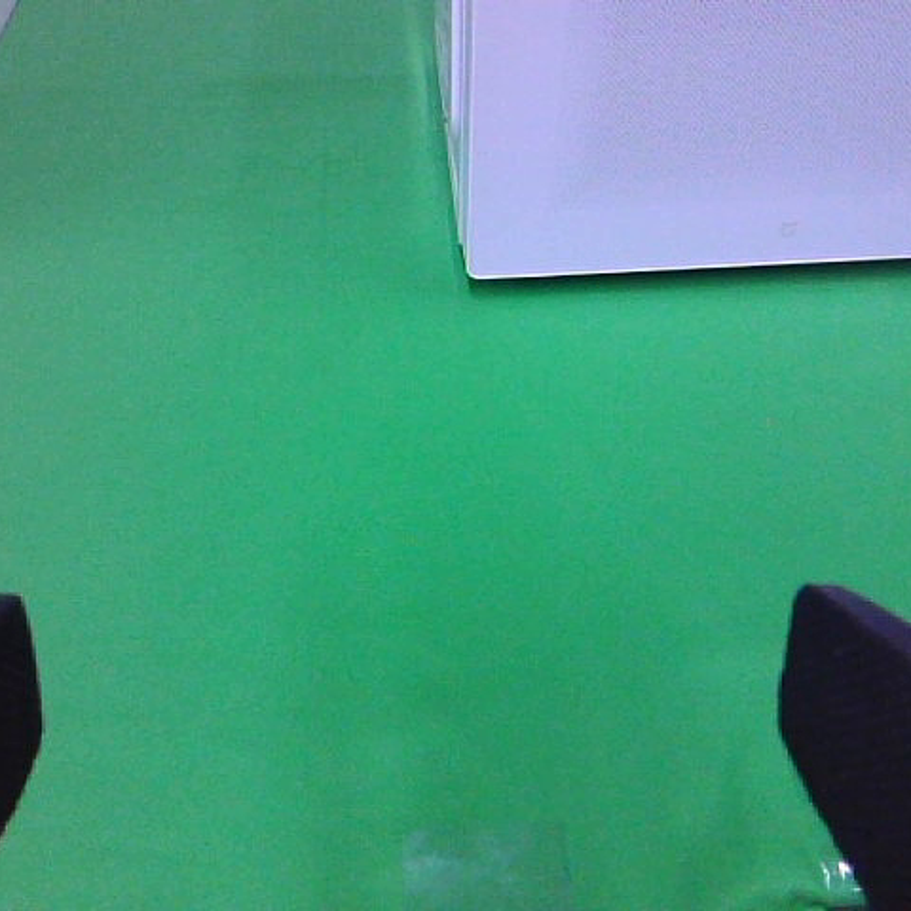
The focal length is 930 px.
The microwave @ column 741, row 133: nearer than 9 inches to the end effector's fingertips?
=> No
